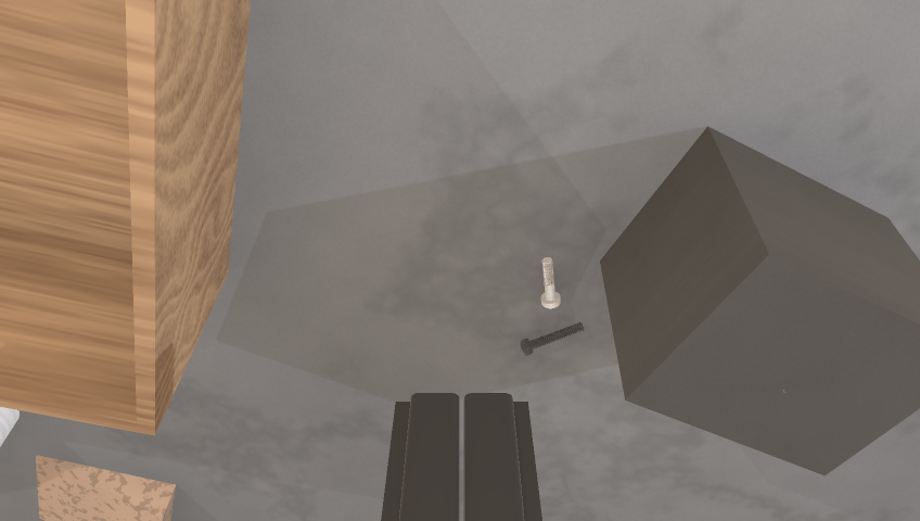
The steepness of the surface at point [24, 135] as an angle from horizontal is 0 deg.
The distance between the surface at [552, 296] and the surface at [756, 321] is 7 cm.
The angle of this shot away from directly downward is 39 deg.
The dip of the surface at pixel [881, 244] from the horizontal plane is 90 deg.
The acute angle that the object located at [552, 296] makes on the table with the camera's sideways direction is 82 deg.
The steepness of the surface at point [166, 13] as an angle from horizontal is 90 deg.
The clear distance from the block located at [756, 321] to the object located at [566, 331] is 2 cm.
